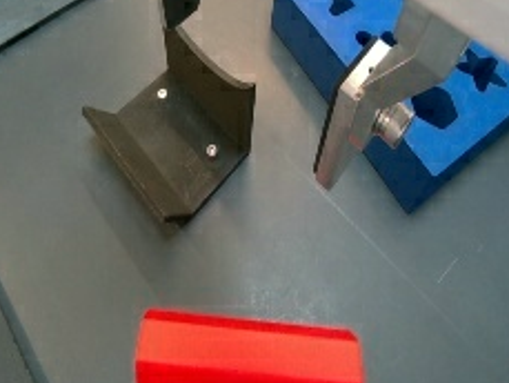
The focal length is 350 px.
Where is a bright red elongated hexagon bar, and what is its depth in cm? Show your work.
Position in the image: (250, 357)
Opposite edges: (135, 349), (365, 374)
Span in the image = √((365 - 135)² + (374 - 349)²) = 231 px
Actual span ≈ 15.2 cm
Depth = focal length · actual span / span in the image = 350 · 15.2 / 231 = 23.0 cm
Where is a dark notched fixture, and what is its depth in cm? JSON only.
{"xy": [172, 136], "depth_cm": 34.4}
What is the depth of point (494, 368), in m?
0.263
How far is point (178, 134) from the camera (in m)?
0.345
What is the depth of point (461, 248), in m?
0.307
